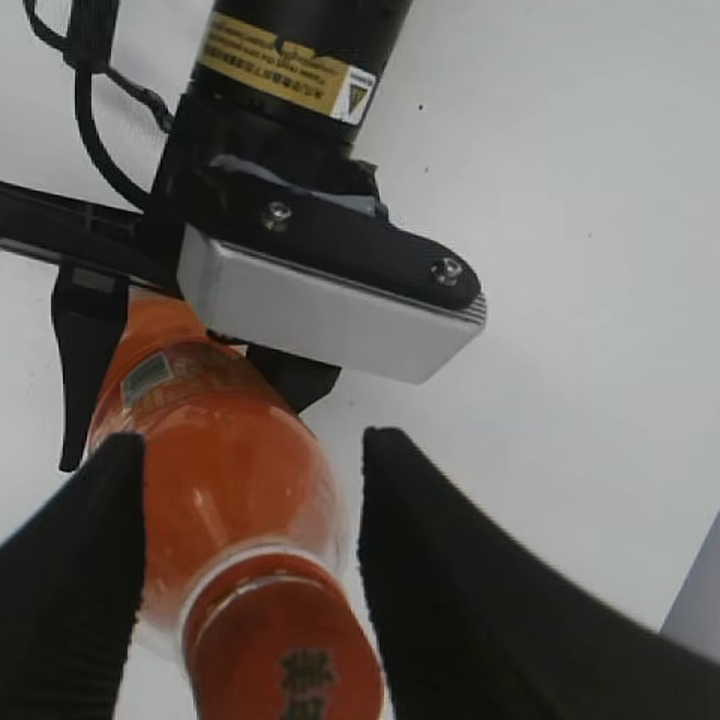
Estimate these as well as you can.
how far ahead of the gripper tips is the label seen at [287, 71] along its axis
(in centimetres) 10.5
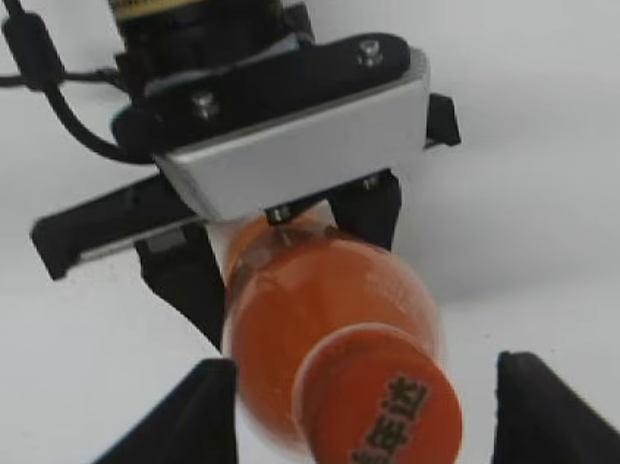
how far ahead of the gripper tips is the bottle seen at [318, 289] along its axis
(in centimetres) 4.7
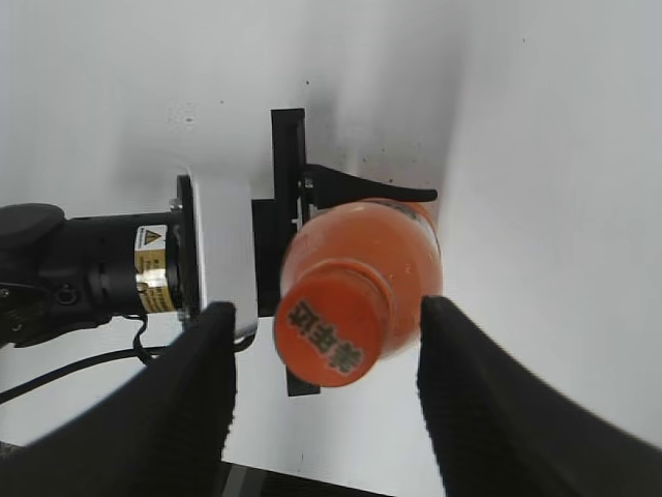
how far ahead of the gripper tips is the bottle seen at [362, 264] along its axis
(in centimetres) 1.7
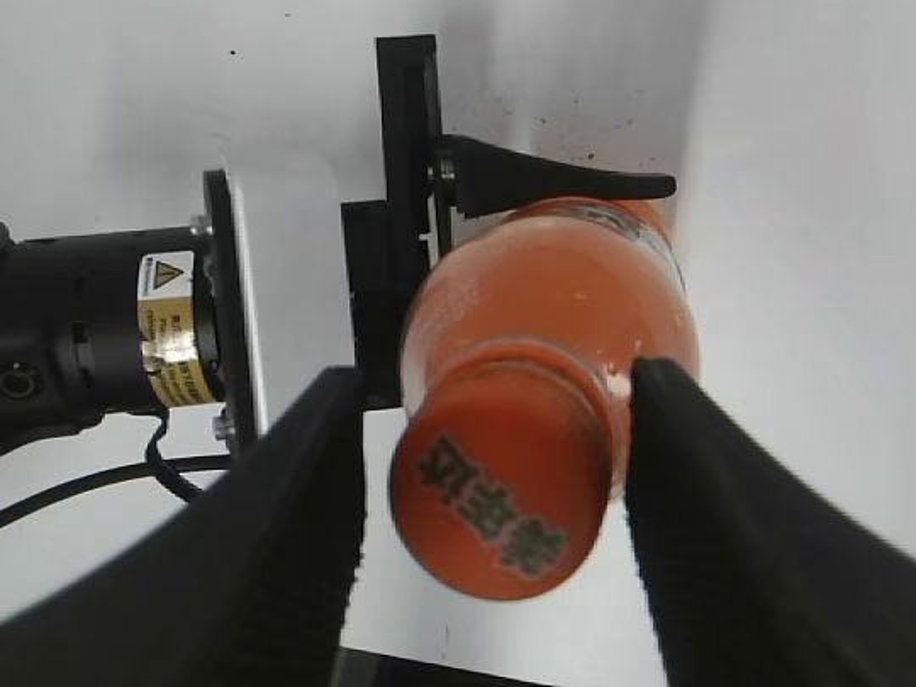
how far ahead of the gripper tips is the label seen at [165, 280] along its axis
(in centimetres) 10.4
